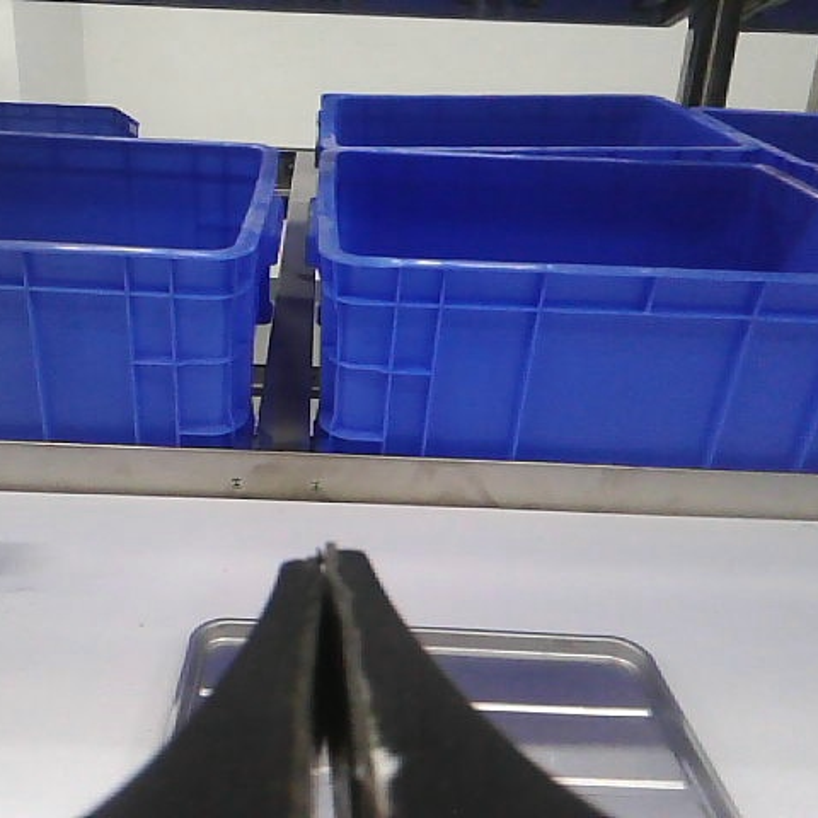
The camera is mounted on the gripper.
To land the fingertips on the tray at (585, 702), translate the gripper 13.0 cm right, 21.3 cm down and 22.7 cm forward.
